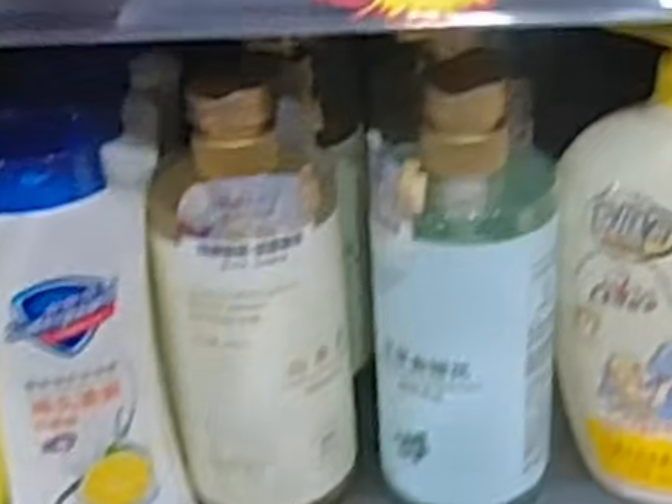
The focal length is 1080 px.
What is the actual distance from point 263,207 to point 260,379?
85mm

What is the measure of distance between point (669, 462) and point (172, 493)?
0.753ft

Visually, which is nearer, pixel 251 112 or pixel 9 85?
pixel 251 112

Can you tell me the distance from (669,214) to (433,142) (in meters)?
0.104

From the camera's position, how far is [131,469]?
49.3 cm

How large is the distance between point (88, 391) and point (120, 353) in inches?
0.80

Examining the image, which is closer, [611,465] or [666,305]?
[666,305]

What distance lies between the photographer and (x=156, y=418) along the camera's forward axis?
1.604ft

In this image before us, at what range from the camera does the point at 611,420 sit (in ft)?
1.635

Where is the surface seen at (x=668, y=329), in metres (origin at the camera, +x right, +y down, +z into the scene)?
(0.145, 0.034, 0.459)

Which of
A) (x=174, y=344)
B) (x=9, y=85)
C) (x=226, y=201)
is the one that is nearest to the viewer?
(x=226, y=201)

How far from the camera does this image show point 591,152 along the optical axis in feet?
1.516

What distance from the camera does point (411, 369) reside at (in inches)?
18.61

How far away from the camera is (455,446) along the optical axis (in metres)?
0.487

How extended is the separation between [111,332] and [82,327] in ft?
0.043

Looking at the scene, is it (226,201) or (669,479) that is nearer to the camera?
(226,201)

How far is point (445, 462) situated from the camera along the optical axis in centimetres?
49.2

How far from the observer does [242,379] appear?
0.476 meters

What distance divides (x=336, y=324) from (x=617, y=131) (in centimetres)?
15.0

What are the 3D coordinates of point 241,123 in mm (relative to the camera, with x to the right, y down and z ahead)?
(-38, -53, 444)

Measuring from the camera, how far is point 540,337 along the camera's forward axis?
46.8 cm

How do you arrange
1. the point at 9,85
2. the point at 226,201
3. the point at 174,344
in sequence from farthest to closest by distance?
the point at 9,85
the point at 174,344
the point at 226,201

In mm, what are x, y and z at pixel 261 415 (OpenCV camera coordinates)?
(-32, 72, 487)
